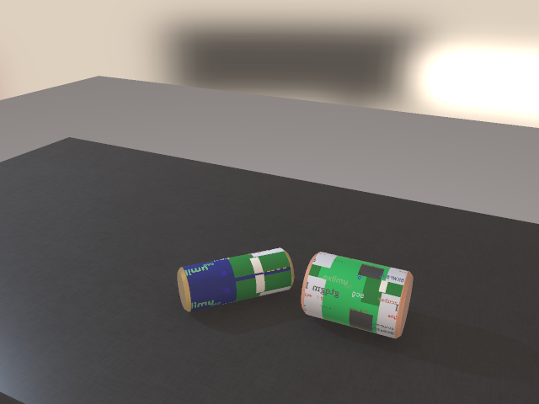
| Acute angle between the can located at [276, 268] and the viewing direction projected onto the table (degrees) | 68 |
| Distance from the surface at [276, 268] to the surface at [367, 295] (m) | 0.122 |
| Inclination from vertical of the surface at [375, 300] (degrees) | 32 |
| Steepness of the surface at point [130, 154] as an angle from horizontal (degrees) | 0 |
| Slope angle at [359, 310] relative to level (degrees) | 83 |
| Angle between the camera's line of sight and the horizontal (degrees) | 25 |
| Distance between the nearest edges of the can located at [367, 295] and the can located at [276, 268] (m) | 0.027 |
